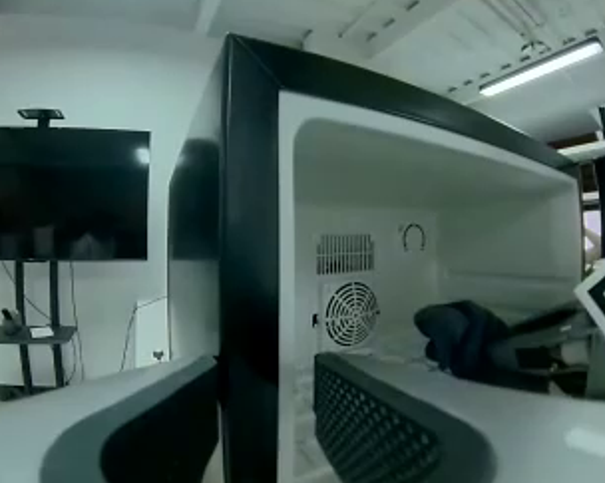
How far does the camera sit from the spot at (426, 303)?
approximately 0.45 m
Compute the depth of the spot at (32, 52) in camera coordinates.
approximately 1.36 m
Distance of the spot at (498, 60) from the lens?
approximately 2.54 m
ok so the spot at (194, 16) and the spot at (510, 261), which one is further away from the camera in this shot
the spot at (194, 16)
